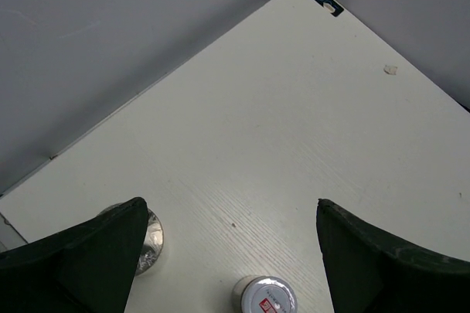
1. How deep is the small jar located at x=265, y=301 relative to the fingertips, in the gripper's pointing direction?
1.7 centimetres.
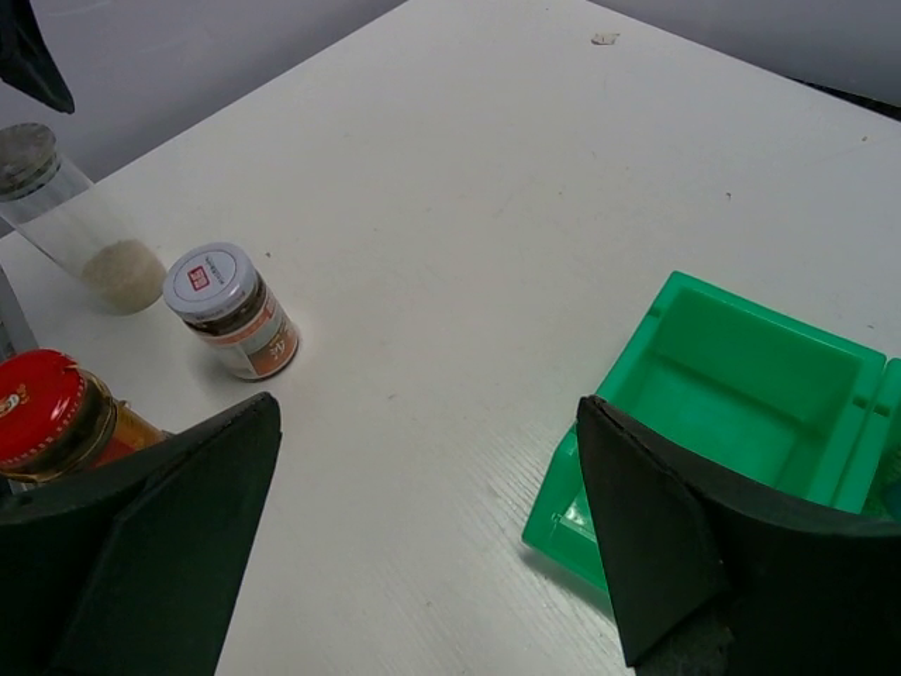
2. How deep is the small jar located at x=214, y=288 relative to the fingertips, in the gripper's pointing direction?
17.7 centimetres.
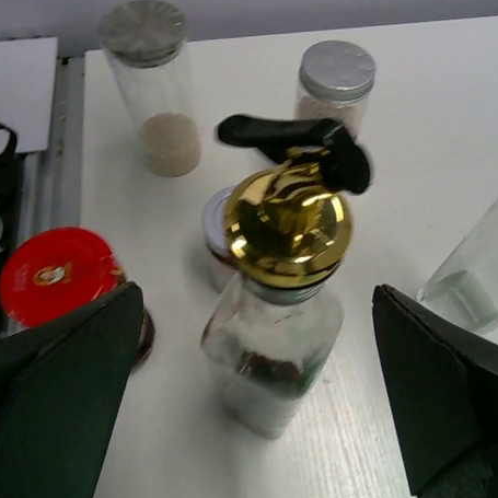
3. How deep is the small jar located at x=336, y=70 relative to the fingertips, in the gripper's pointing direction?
22.6 centimetres.
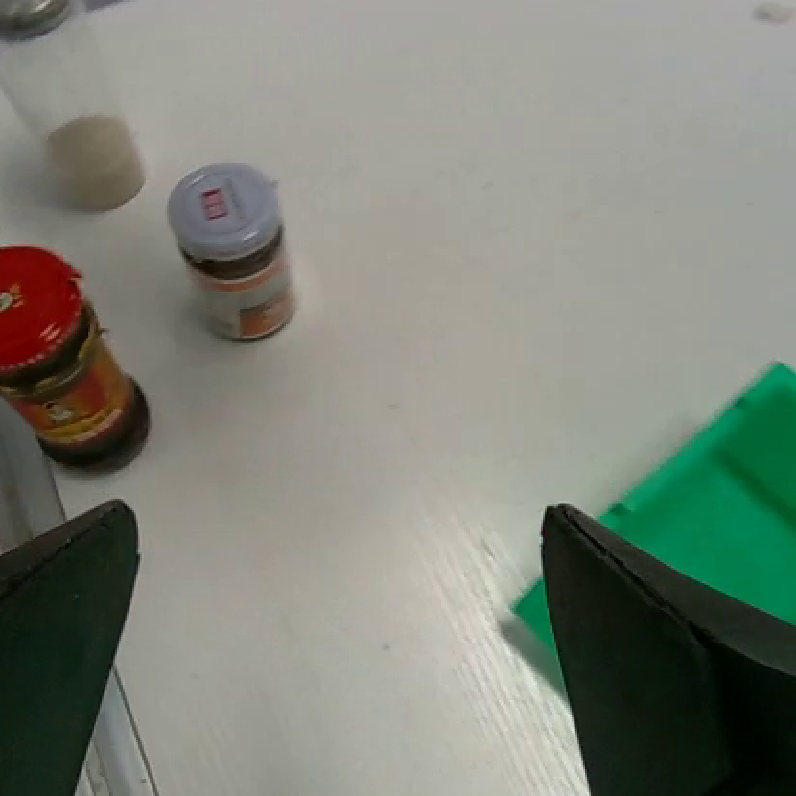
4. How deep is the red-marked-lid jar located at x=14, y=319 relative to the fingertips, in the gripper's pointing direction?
16.8 centimetres.
